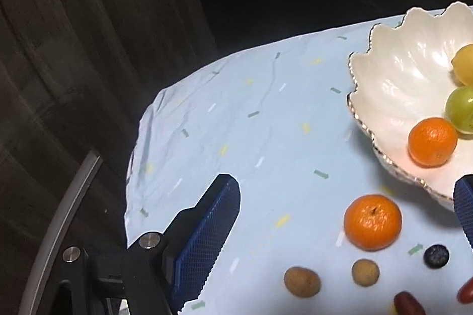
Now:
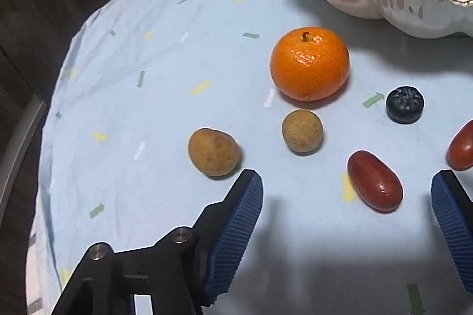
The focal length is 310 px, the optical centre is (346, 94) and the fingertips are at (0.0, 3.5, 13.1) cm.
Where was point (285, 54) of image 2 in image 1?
[355, 218]
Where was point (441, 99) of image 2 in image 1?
[462, 252]
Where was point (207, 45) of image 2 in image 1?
[282, 177]
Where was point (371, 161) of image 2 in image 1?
[409, 299]
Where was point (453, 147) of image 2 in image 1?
[462, 291]
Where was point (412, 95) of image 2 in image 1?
[442, 253]
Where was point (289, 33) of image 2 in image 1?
[358, 200]
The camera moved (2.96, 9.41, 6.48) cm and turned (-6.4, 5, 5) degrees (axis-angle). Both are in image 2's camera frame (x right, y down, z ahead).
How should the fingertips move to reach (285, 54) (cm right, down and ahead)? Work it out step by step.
Same point in image 1: (355, 218)
Lens distortion: too large to triangulate
Estimated depth ≈ 16.6 cm
Right of the camera = (x - centre x) · depth / focal length = (285 - 346) · 16.6 / 310 = -3.3 cm
Down from the camera = (y - centre y) · depth / focal length = (54 - 94) · 16.6 / 310 = -2.1 cm
From the fingertips = (right, down, depth) - fingertips = (-3.3, -2.1, 16.6) - (0.0, 3.5, 13.1) = (-3.3, -5.6, 3.5) cm
Between the fingers? no
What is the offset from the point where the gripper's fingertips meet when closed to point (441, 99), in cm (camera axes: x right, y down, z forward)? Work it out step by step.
Same point in image 1: (462, 252)
Lens distortion: too large to triangulate
Estimated depth ≈ 17.7 cm
Right of the camera ≈ 5.6 cm
Down from the camera ≈ 0.3 cm
From the fingertips = (right, down, depth) - fingertips = (5.6, 0.3, 17.7) - (0.0, 3.5, 13.1) = (5.6, -3.2, 4.6) cm
Between the fingers? no
